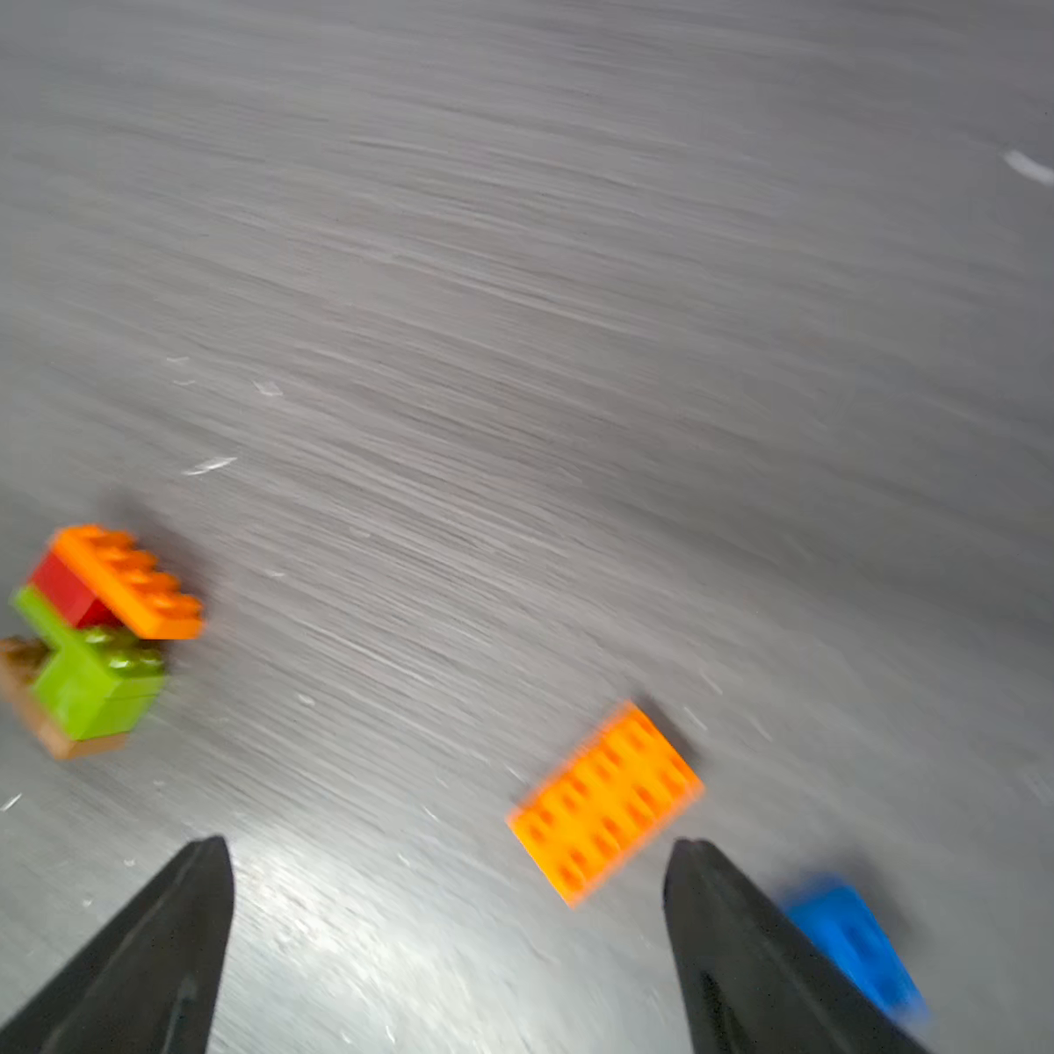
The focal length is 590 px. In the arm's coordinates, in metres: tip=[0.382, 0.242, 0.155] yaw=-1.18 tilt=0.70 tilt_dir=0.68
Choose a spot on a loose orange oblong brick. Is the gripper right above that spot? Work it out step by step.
Loose orange oblong brick: at (607, 803)
Spot straight below the gripper: (554, 748)
Offset right in the picture ≈ 0.020 m
Offset up in the picture ≈ -0.016 m
Picture right, in the arm's axes = (cos(yaw), sin(yaw)) = (cos(-1.18), sin(-1.18)) = (0.381, -0.925)
Picture up, in the arm's axes = (-sin(yaw), cos(yaw)) = (0.925, 0.381)
Move = offset right · picture right + offset up · picture up = 0.020 · (0.381, -0.925) + (-0.016) · (0.925, 0.381) = (-0.007, -0.025) m
Target = tip + move = (0.382, 0.242) + (-0.007, -0.025) = (0.375, 0.217) m
Length of the move = √((-0.007)² + (-0.025)²) = 0.026 m
Lined up (within 0.02 m)? 0.026 ≥ 0.02, so no
